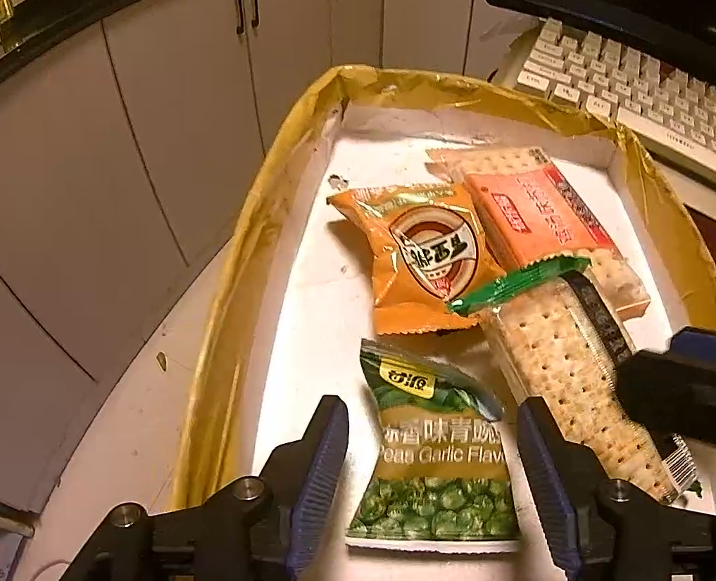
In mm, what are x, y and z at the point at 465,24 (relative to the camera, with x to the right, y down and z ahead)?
(345, -958, 1307)

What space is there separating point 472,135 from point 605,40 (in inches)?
8.01

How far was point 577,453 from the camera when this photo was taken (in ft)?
0.275

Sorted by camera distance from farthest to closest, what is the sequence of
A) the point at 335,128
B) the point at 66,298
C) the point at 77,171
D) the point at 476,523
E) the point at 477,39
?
1. the point at 477,39
2. the point at 66,298
3. the point at 77,171
4. the point at 335,128
5. the point at 476,523

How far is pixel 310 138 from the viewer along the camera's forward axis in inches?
7.82

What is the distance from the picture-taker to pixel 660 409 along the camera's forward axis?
0.257 feet

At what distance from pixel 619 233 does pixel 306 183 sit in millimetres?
171

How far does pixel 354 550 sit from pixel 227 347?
0.247 feet

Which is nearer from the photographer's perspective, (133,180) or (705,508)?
(705,508)

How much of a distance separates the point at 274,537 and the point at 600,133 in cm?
26.7

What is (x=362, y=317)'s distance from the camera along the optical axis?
175 millimetres

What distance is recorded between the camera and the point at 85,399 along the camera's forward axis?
2.819 ft

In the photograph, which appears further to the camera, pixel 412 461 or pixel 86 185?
pixel 86 185

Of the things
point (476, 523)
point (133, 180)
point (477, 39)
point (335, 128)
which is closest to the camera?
point (476, 523)

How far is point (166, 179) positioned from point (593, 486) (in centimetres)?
100.7

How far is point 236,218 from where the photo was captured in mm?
1208

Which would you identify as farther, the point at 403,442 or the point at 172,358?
the point at 172,358

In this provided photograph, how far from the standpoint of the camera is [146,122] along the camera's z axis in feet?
2.560

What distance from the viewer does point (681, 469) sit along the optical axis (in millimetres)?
109

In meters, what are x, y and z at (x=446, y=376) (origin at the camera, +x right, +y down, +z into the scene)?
(0.028, 0.028, 0.137)

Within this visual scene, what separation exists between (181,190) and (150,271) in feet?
0.667

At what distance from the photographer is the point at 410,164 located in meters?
0.235

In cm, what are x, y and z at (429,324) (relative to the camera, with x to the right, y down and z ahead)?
(2.5, 1.2, 15.2)
